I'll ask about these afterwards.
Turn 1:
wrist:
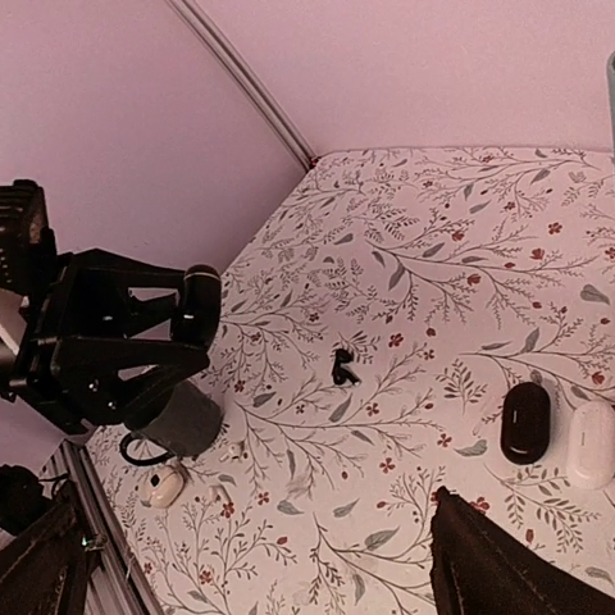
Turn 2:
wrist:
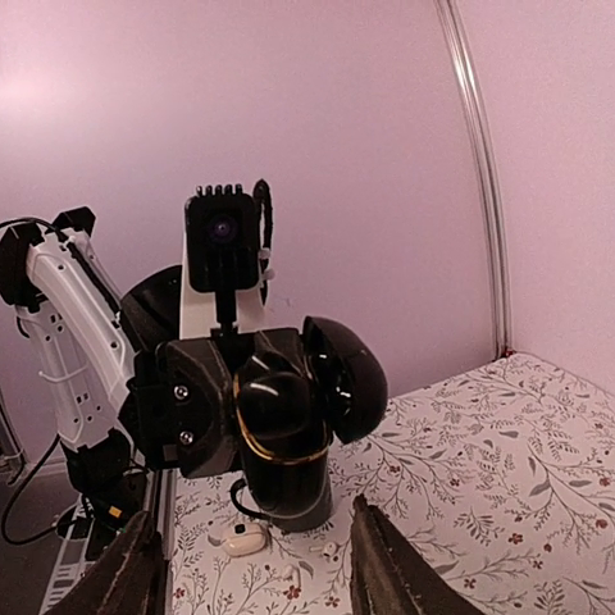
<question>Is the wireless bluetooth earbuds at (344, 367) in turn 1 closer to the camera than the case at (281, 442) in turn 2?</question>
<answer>no</answer>
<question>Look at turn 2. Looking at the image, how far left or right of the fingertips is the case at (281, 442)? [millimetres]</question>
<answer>right 6</answer>
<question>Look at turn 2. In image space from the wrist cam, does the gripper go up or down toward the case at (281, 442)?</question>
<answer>up</answer>
